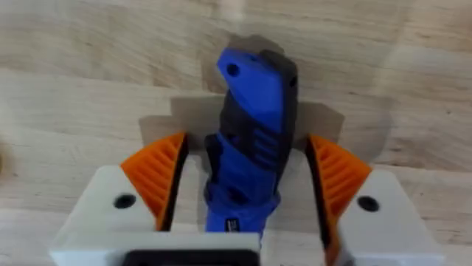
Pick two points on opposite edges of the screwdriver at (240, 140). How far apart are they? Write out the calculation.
True span: about 5.4 cm
Endpoints: (207, 135), (291, 149)
Span in pixels = sqrt((291 - 207)^2 + (149 - 135)^2) = 85 px
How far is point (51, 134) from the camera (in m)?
0.198
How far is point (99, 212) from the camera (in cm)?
11.1
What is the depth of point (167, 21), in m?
0.157
